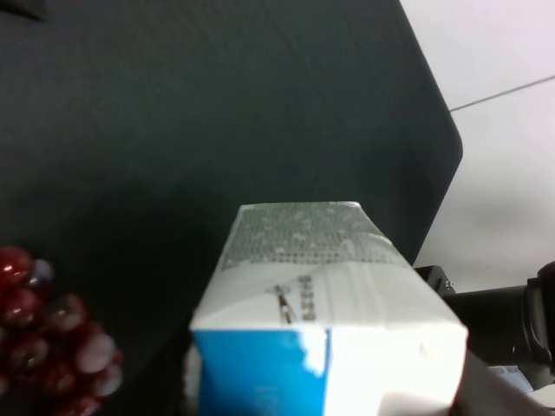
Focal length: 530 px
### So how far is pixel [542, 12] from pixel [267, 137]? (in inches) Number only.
13.0

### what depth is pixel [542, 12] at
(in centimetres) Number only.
53.1

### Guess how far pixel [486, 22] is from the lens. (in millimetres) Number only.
560

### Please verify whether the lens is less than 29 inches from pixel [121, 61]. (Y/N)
Y

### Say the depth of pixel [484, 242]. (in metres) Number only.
0.752

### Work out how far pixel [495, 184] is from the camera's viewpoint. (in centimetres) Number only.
66.6

